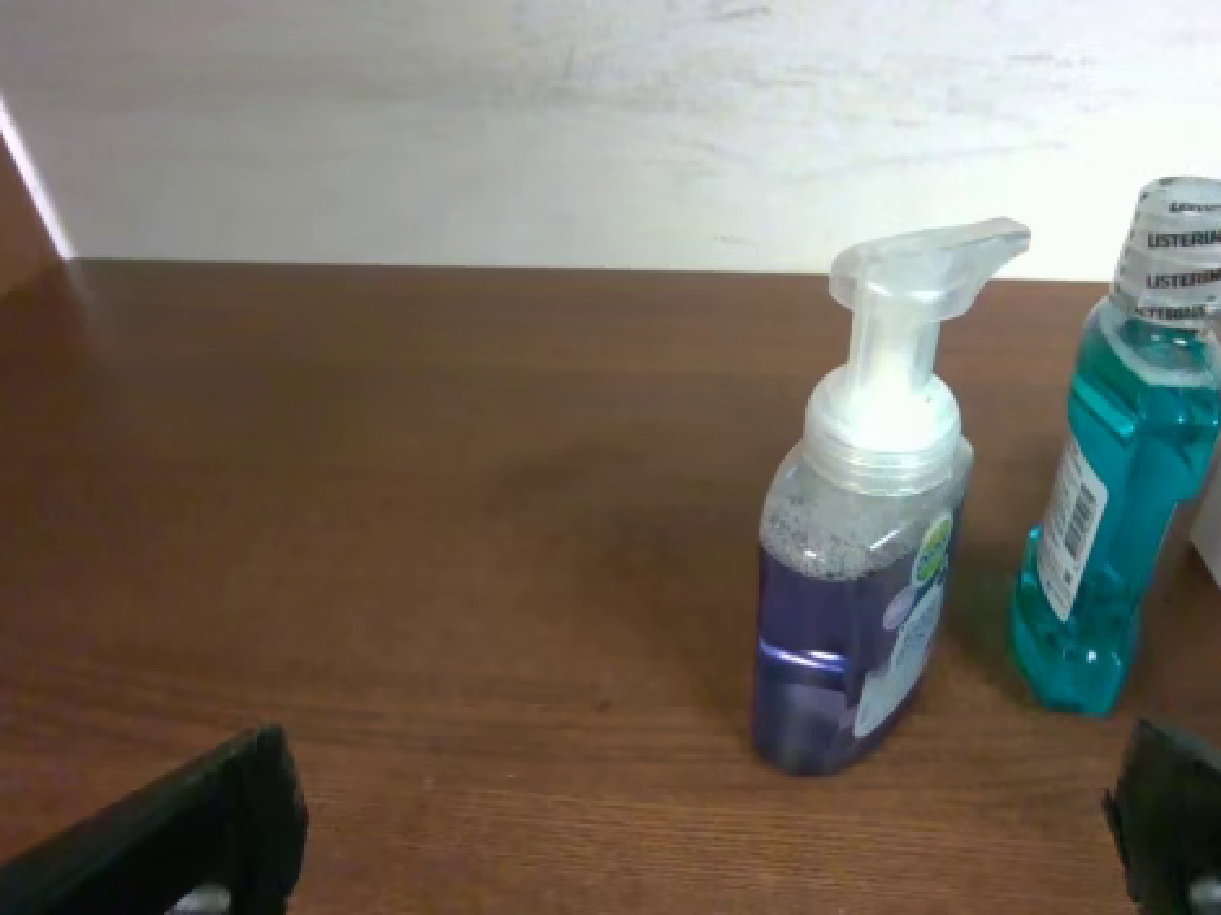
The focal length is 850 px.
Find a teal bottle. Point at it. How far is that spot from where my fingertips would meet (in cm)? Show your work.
Where the fingertips would meet: pixel (710, 769), depth ≈ 9.5 cm
Teal bottle: pixel (1149, 375), depth ≈ 23.3 cm
Forward = object depth - fingertip depth = 23.3 - 9.5 = 13.8 cm
Right of the fingertips ≈ 12.0 cm
Down from the fingertips ≈ -6.0 cm
Total distance = sqrt(forward^2 + right^2 + down^2) = sqrt(13.8^2 + 12.0^2 + (-6.0)^2) = 19.2 cm
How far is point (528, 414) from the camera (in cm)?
45.9
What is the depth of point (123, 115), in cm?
59.8
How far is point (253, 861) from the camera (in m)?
0.085
